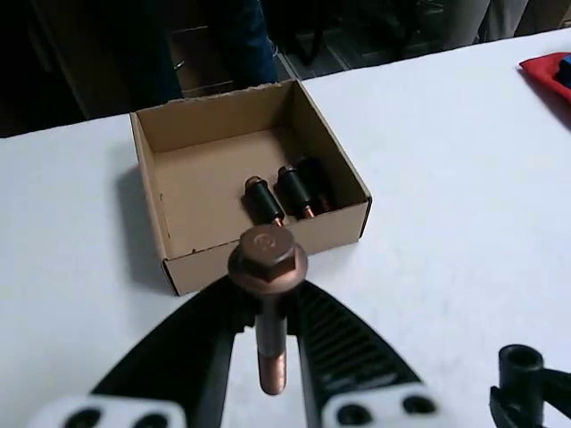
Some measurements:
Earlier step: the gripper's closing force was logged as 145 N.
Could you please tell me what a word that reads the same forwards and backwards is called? A word that reads the same forwards and backwards is called a palindrome.
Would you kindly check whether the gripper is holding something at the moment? Yes, the gripper is holding something between its fingers.
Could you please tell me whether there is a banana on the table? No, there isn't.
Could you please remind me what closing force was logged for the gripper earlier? The logged closing force was 145 N.
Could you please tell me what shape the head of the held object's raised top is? Hexagonal.
camera to the copper bolt located at 268,259 distance pls 11.3 centimeters
